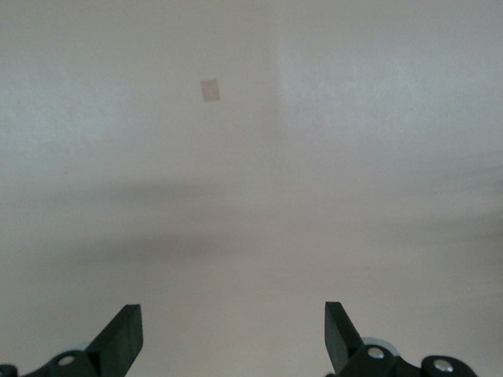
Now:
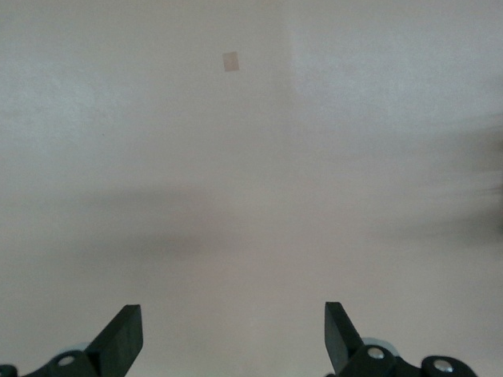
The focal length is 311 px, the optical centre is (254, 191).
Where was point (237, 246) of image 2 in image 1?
[220, 297]
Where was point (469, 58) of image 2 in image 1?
[486, 84]
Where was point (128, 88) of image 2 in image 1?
[94, 121]
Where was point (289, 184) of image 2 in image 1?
[280, 228]
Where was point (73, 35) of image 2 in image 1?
[30, 62]
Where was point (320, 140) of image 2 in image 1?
[314, 179]
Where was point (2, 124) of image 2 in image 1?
out of view
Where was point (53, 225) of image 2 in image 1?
[11, 274]
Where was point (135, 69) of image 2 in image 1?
[102, 99]
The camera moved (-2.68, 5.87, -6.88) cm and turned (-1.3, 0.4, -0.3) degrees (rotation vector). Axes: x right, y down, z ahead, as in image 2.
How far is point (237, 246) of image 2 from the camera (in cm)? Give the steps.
Match in image 1: (220, 297)
Lens distortion: small
Corrected for the turn = (220, 297) rotated by (1.3, -0.4, 0.3) degrees = (218, 289)
Shift in y = 289 - 246 = 43 px
Pixels from centre = 289 - 191 = 98 px
Depth = (focal length * move down - pixels from centre * move ahead) / shift = (311 * 5.87 - 98 * (-6.88)) / 43 = (1825.57 - (-674.24)) / 43 = 2499.81 / 43 = 58.1 cm
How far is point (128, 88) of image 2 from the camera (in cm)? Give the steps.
Match in image 1: (94, 121)
Lens distortion: small
Corrected for the turn = (94, 121) rotated by (1.3, -0.4, 0.3) degrees = (91, 112)
Shift in x = 91 - 128 = -37 px
Pixels from centre = 91 - 254 = -163 px
Depth = (focal length * move right - pixels from centre * move ahead) / shift = (311 * (-2.68) - (-163) * (-6.88)) / (-37) = (-833.48 - 1121.44) / (-37) = -1954.92 / (-37) = 52.8 cm
